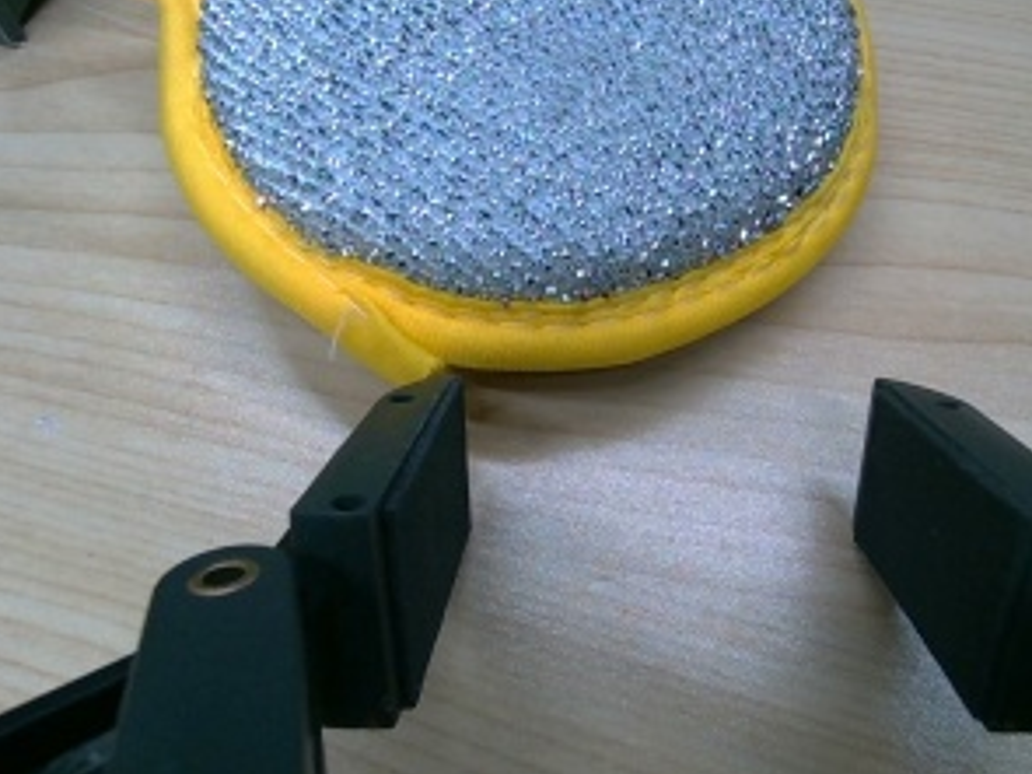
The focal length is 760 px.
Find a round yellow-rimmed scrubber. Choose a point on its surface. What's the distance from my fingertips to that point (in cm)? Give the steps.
Where the fingertips would meet: at (664, 453), depth ≈ 11.2 cm
Round yellow-rimmed scrubber: at (519, 176), depth ≈ 11.0 cm
Ahead = object depth − fingertip depth = 11.0 − 11.2 = -0.2 cm
Right of the fingertips ≈ -2.1 cm
Down from the fingertips ≈ -4.0 cm
Total distance = √(ahead² + right² + down²) = √((-0.2)² + (-2.1)² + (-4.0)²) = 4.5 cm
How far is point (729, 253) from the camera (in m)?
0.11
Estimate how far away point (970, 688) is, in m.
0.07
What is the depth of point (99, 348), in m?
0.12
